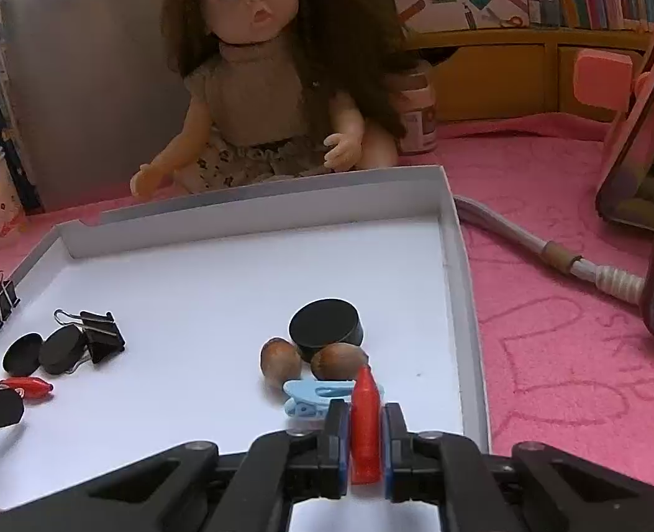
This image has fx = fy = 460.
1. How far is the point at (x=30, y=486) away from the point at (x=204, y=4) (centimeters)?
31.3 cm
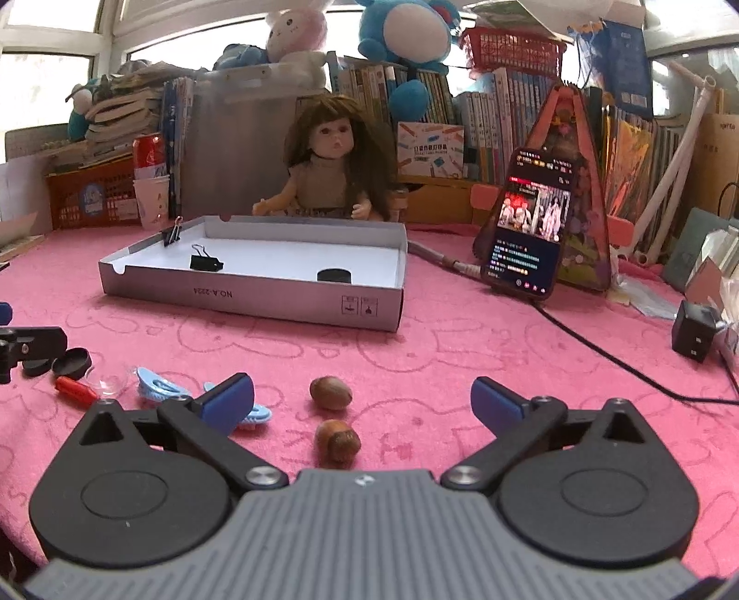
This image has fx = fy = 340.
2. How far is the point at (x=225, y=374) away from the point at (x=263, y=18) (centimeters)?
88.2 cm
